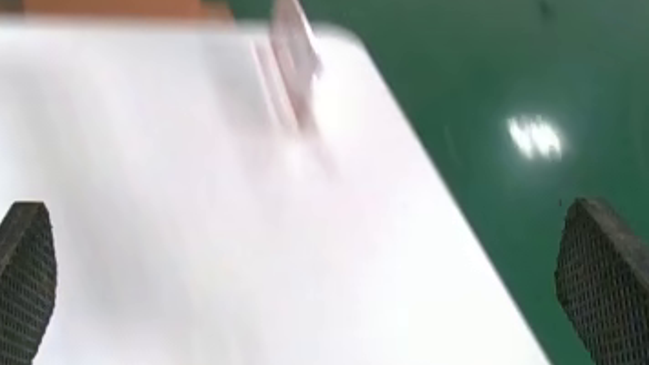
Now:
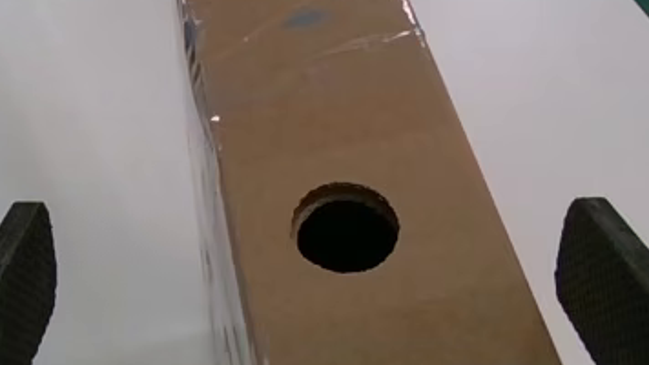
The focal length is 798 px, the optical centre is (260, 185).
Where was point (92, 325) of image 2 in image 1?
out of view
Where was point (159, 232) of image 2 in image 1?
out of view
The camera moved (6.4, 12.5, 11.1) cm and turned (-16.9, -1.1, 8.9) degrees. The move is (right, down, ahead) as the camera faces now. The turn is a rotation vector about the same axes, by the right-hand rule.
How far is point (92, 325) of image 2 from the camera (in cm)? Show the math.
Same point in image 1: out of view, so can't triangulate
Depth by eye: about 39.4 cm
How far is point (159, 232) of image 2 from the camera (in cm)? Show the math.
Same point in image 1: out of view, so can't triangulate
Depth by eye: about 42.0 cm
